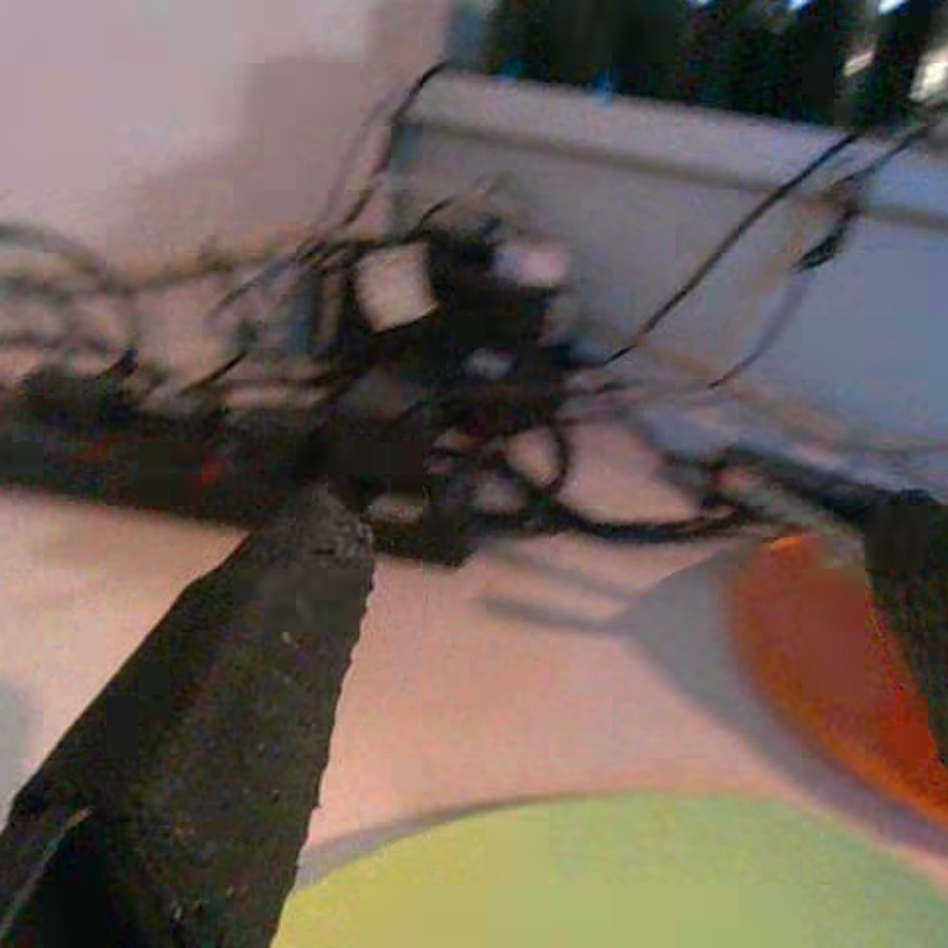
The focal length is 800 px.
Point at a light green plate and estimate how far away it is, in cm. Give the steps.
Position in the image: (520, 903)
Opposite edges: (336, 871), (909, 871)
Size in the image = 909 − 336 = 573 px
Real size ≈ 15.1 cm
Depth = focal length × real size ÷ size in the image = 800 × 15.1 ÷ 573 = 21.1 cm
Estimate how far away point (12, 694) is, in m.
0.257
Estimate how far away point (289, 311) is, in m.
0.604
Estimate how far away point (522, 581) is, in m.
0.382
